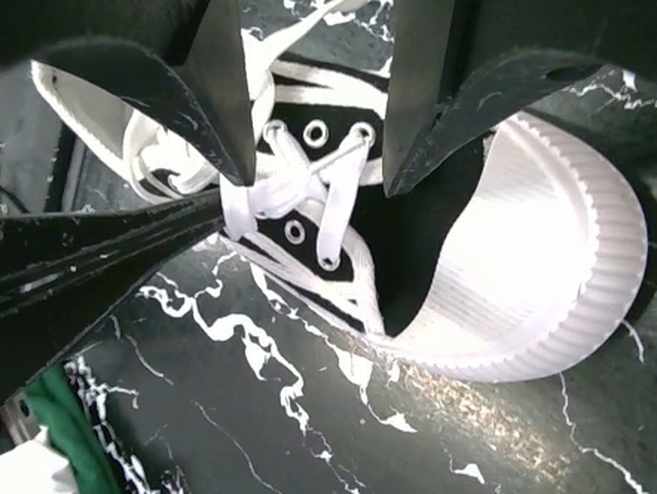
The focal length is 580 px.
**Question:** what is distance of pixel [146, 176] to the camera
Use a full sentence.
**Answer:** The camera sees pixel [146, 176] at a depth of 20.5 cm.

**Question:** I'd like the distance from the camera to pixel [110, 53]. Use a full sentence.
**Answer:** The distance from the camera to pixel [110, 53] comes out to 6.8 cm.

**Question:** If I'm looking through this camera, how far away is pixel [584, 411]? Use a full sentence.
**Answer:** From where the picture was taken, pixel [584, 411] is about 19.2 cm away.

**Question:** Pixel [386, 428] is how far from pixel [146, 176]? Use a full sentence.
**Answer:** In the real scene, pixel [146, 176] and pixel [386, 428] are separated by 13.9 cm, point to point.

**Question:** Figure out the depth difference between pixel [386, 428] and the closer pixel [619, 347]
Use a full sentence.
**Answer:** The front-to-back separation from pixel [619, 347] back to pixel [386, 428] is 5.7 cm.

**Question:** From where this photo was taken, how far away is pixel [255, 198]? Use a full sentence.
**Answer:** The picture puts pixel [255, 198] at a depth of 18.6 cm.

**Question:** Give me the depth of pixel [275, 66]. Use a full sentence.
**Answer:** Pixel [275, 66] has a depth from the camera of 19.8 cm.

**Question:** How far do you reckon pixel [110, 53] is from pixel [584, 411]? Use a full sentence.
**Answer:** A string stretched from pixel [110, 53] to pixel [584, 411] would measure 18.3 cm.

